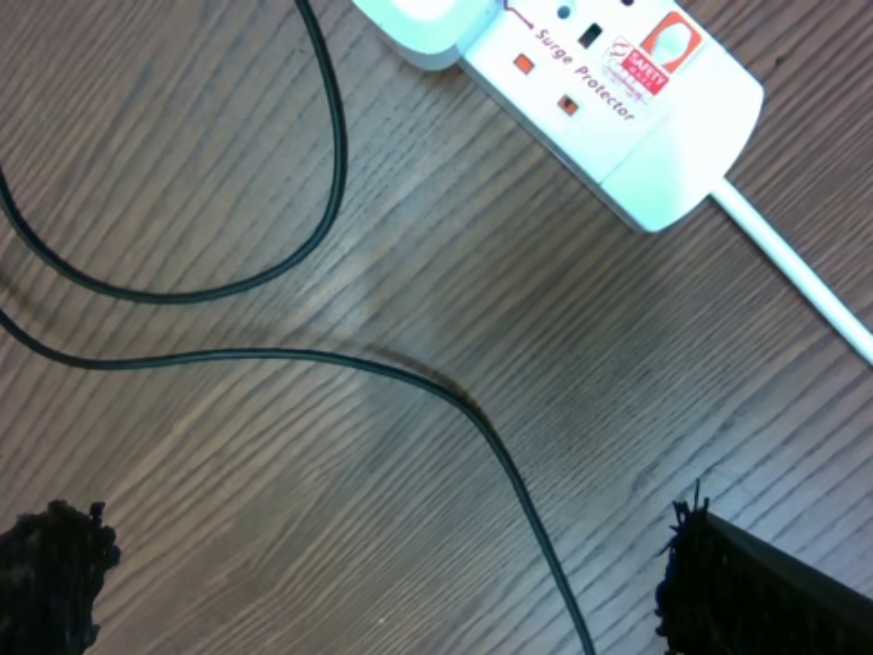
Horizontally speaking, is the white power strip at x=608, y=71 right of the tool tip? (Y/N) Y
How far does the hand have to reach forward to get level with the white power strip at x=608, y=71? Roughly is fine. 16 cm
